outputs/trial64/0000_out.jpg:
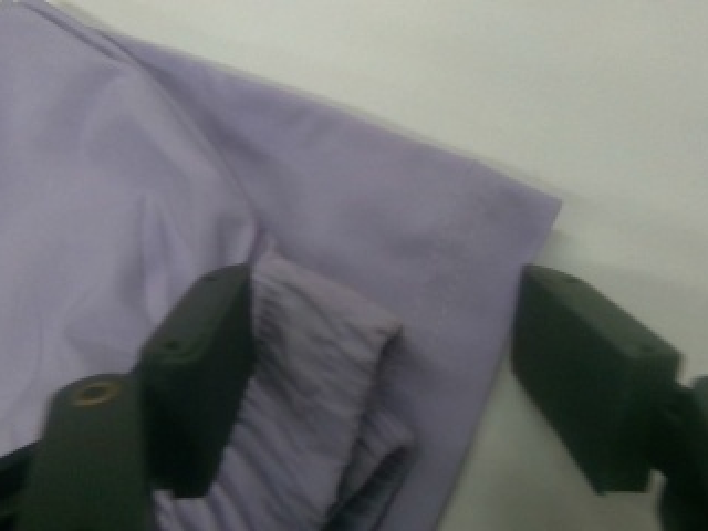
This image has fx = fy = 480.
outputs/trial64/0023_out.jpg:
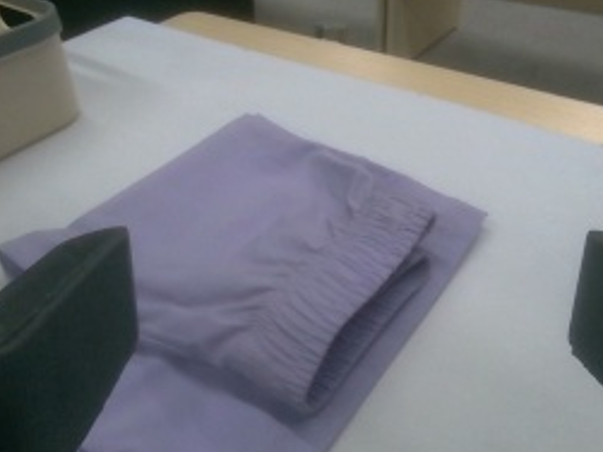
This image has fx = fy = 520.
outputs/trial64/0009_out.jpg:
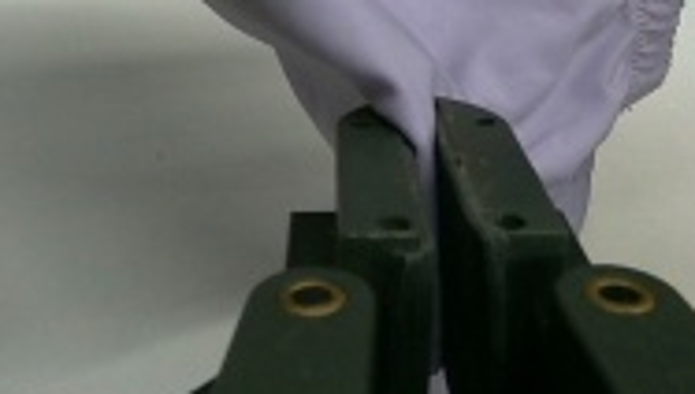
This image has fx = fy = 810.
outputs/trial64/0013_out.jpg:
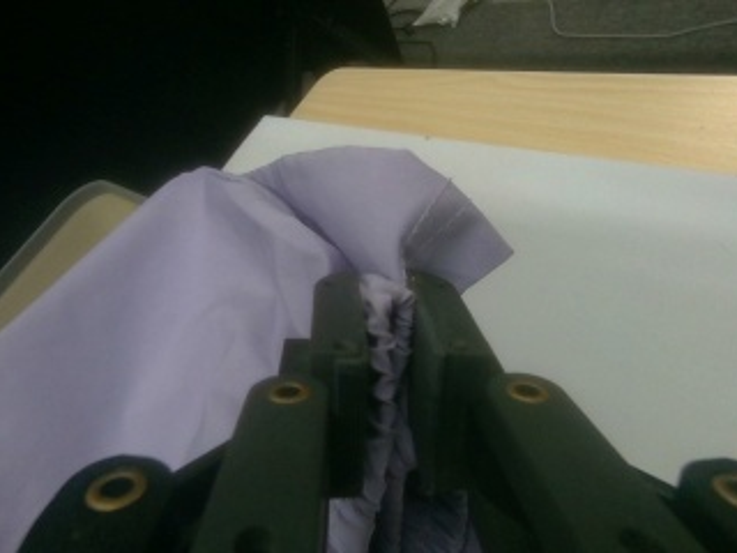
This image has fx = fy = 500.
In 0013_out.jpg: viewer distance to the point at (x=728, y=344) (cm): 24
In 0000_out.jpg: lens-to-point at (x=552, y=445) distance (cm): 11
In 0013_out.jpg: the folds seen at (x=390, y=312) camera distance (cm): 9
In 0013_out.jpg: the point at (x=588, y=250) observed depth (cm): 29
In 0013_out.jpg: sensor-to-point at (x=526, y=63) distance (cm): 141
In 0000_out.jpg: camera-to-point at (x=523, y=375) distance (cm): 9
